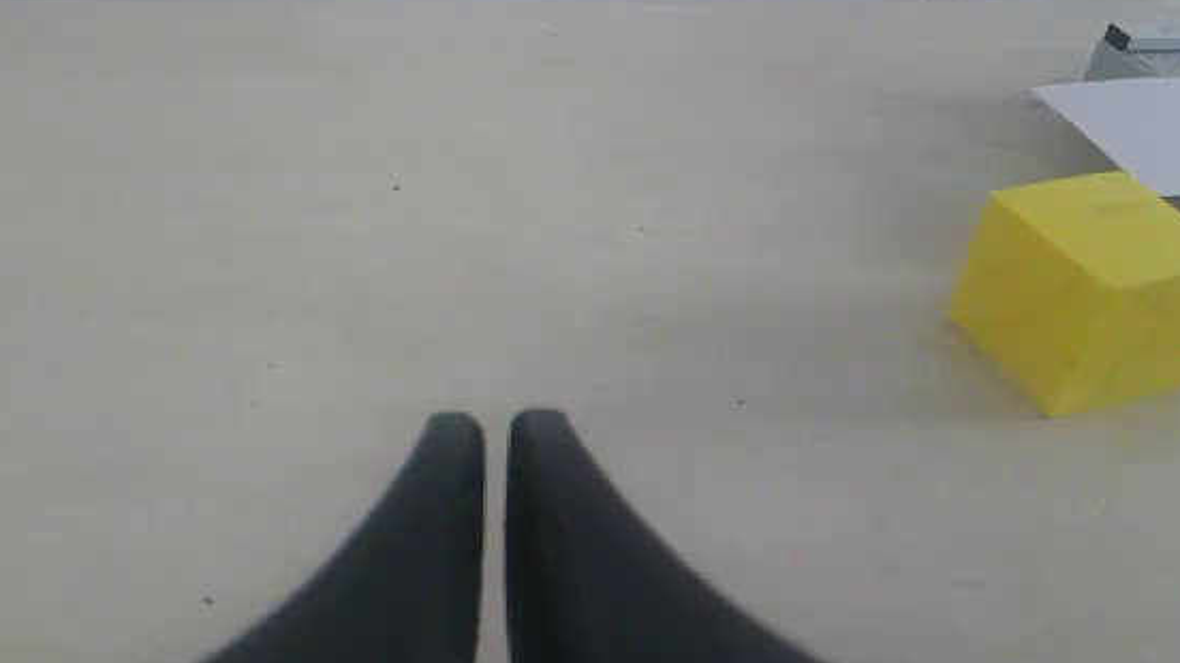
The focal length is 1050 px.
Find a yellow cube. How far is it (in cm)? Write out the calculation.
Position in the image: (1080, 289)
Opposite edges: (1069, 178), (1069, 413)
Span in pixels = 413 − 178 = 235 px
Actual span ≈ 8.6 cm
Depth = focal length × actual span ÷ span in pixels = 1050 × 8.6 ÷ 235 = 38.4 cm
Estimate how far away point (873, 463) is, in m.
0.364
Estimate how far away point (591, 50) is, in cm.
62.5
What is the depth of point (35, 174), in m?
0.495
